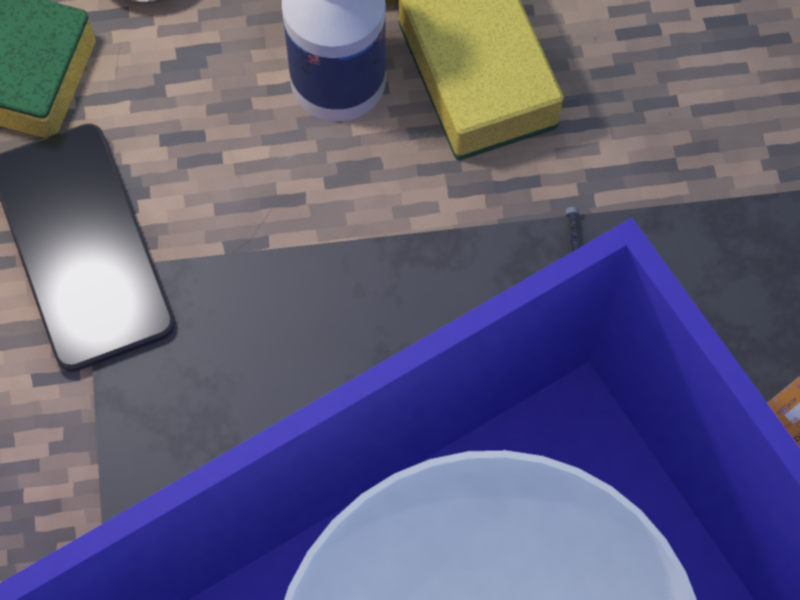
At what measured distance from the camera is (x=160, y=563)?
32.61 inches

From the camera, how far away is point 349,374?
3.177ft

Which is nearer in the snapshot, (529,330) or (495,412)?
(529,330)

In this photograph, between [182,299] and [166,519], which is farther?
[182,299]

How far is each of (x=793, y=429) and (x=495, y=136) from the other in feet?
0.798

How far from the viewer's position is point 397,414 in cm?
84.0

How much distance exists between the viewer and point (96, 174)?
1.005m

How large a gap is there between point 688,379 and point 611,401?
0.131m

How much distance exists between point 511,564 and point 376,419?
0.095 meters

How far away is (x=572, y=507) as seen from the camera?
2.601 ft

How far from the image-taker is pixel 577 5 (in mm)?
1061

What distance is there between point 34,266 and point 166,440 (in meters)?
0.130

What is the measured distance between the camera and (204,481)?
770 millimetres

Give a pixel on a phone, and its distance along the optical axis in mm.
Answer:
(82, 248), 987 mm

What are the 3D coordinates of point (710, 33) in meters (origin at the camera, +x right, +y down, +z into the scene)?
(0.192, -0.165, 1.054)

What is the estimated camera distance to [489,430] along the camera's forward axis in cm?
95.3

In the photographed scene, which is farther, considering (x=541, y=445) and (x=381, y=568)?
(x=541, y=445)

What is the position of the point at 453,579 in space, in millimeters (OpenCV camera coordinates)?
(26, 133, 814)
